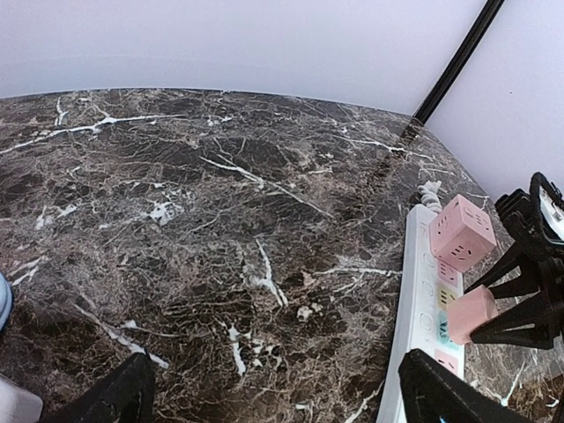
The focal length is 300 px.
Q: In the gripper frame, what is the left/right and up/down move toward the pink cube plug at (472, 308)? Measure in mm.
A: right by 169, down by 77
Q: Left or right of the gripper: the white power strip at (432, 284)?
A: right
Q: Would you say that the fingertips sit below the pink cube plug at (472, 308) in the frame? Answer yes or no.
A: Yes.
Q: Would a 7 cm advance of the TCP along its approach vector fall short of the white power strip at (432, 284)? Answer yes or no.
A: Yes.
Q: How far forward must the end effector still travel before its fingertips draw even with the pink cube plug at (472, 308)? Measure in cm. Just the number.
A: 10.1
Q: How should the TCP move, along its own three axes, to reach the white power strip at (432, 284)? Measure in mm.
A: right by 165, down by 99, forward by 170
